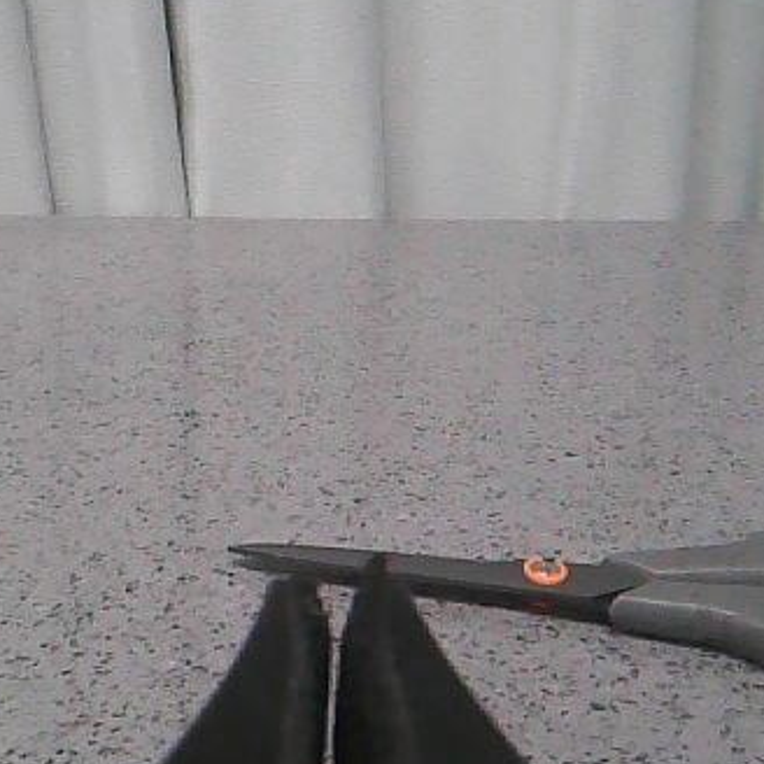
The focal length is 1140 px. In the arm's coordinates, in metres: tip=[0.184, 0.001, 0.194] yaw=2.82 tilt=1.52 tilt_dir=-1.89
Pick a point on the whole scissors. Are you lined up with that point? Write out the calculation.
Whole scissors: pixel (762, 599)
Spot straight below the gripper: below the image
Gap right in the image ≈ 0.104 m
Gap up in the image ≈ 0.130 m
Image right, in the arm's axes = (cos(yaw), sin(yaw)) = (cos(2.82), sin(2.82)) = (-0.949, 0.316)
Image up, in the arm's axes = (-sin(yaw), cos(yaw)) = (-0.316, -0.949)
Move = gap right × image right + gap up × image up = 0.104 × (-0.949, 0.316) + 0.130 × (-0.316, -0.949) = (-0.140, -0.091) m
New position = tip + move = (0.184, 0.001) + (-0.140, -0.091) = (0.044, -0.090) m
Distance to move = √((-0.140)² + (-0.091)²) = 0.167 m
Lined up (within 0.02 m)? 0.167 ≥ 0.02, so no
